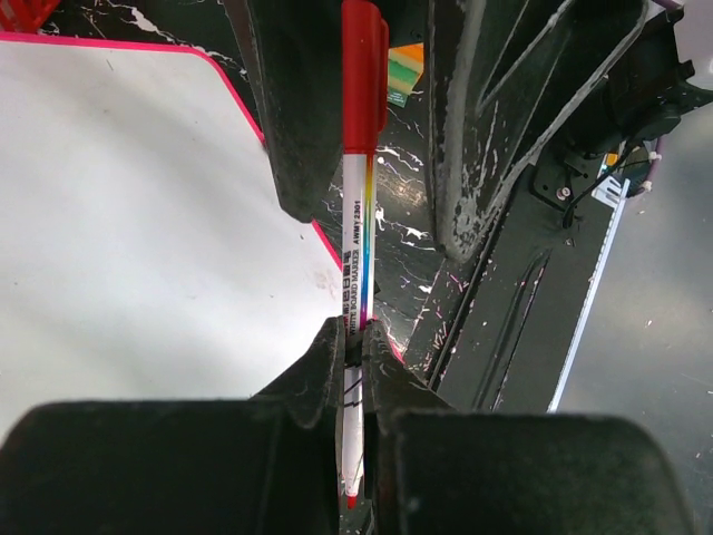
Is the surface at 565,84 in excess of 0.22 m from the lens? no
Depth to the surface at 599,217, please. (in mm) The camera is 484 mm from the surface at 599,217.
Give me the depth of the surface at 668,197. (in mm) Looks like 515 mm.
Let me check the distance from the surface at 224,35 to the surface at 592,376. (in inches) Close to 19.9 in.
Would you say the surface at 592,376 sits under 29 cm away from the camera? no
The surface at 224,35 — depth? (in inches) Close to 16.3 in.
